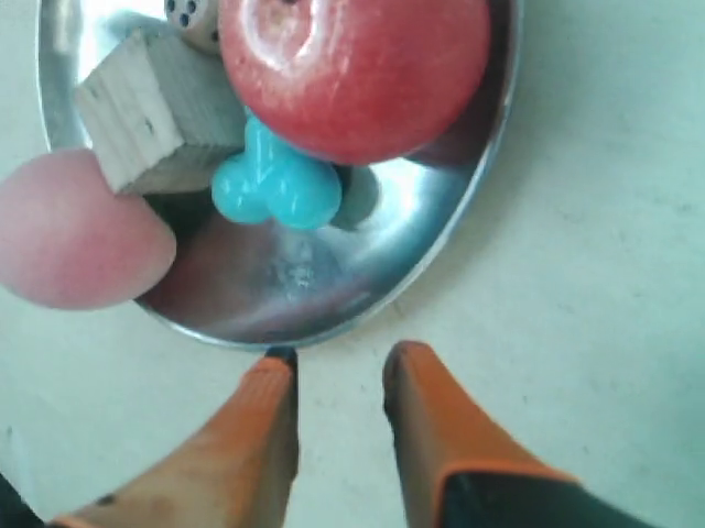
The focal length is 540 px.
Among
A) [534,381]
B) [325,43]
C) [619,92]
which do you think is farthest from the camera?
[534,381]

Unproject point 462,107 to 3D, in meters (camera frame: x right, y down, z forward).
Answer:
(0.034, -0.041, 0.165)

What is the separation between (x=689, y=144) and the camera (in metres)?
0.16

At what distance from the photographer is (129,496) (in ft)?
0.21

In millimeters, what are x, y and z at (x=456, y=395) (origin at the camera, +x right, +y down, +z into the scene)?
(18, 26, 93)

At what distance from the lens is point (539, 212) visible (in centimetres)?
19.1

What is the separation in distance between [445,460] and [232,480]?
2.8 cm

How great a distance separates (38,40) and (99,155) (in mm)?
145

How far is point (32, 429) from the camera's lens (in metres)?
0.42

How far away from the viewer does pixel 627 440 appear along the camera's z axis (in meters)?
0.19

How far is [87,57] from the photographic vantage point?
0.31m

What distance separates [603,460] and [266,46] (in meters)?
0.18

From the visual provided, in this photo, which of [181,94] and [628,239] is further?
[181,94]

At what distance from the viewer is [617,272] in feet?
0.59

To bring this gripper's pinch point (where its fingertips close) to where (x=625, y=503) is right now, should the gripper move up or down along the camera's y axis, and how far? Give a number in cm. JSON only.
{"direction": "down", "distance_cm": 5.9}

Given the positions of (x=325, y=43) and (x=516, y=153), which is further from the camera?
(x=516, y=153)

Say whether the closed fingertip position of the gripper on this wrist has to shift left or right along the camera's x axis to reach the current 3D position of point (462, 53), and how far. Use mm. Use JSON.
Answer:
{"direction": "right", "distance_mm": 32}

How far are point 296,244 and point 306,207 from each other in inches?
1.61

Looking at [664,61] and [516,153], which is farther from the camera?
[516,153]

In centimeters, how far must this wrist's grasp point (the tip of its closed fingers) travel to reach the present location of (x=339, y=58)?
8.4

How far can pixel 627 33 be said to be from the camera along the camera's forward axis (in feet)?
0.55

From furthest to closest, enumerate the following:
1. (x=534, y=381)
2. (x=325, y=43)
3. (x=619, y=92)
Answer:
(x=534, y=381) > (x=619, y=92) > (x=325, y=43)

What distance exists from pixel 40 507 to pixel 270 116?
0.43 m

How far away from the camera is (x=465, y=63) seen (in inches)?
6.11

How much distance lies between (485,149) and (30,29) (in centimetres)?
31.0

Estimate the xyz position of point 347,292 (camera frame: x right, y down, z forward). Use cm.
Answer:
(-0.1, 2.1, 22.6)

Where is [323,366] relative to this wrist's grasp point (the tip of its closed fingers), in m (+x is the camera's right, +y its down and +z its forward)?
(-0.013, 0.027, 0.136)
